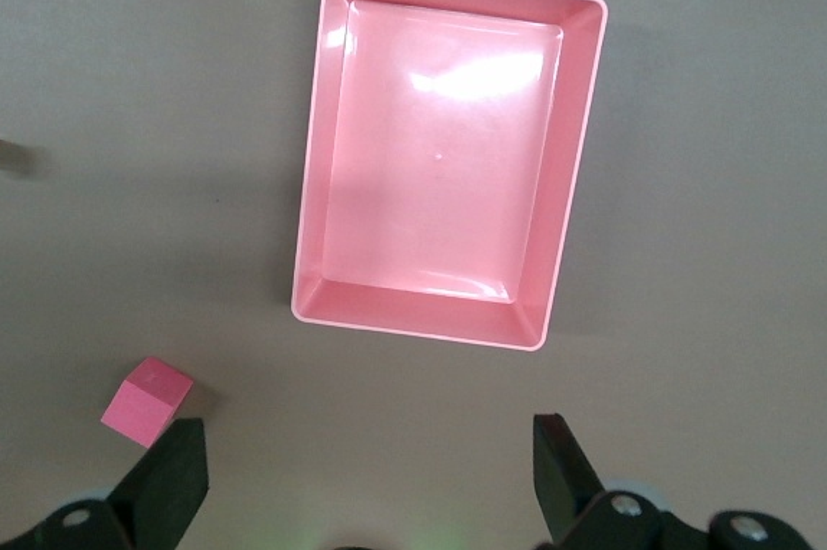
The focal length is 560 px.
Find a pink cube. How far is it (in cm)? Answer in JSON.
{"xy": [152, 392], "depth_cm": 59.9}
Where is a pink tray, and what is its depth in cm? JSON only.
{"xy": [453, 82], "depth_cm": 57.6}
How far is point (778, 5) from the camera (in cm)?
55.5
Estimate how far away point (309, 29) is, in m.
0.570
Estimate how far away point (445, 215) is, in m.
0.605
